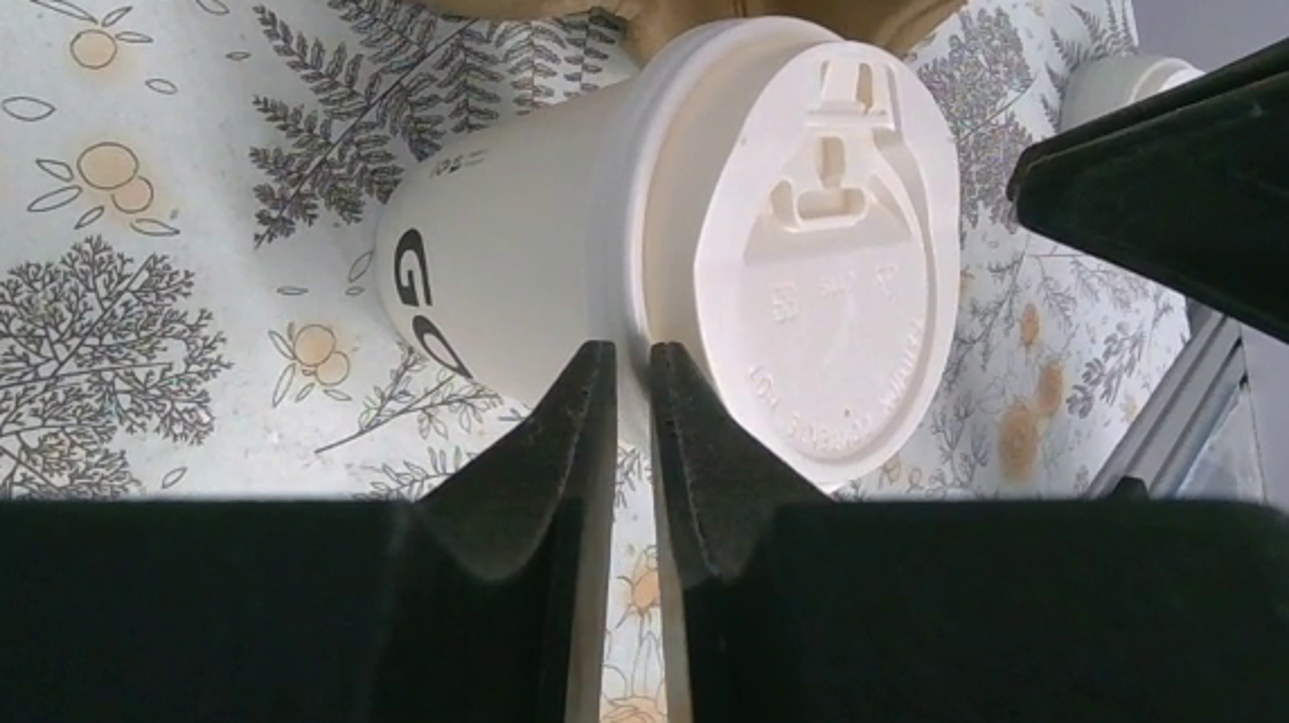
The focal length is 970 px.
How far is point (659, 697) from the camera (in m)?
0.30
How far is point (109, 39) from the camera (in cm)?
20.0
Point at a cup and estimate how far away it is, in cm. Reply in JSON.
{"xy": [706, 210], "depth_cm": 14.7}
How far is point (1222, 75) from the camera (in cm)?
18.7
